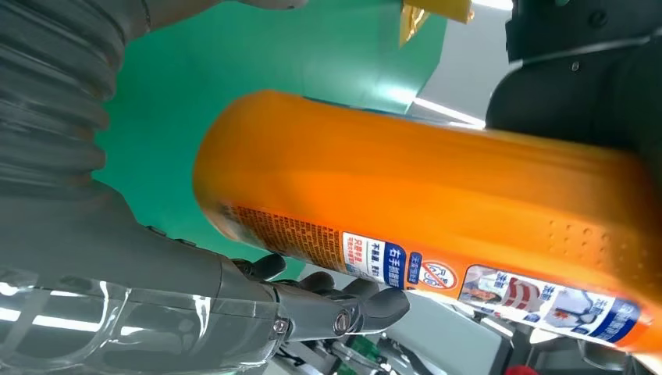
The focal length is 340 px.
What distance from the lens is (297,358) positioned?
2.163 meters

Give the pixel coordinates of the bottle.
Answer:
(437, 203)
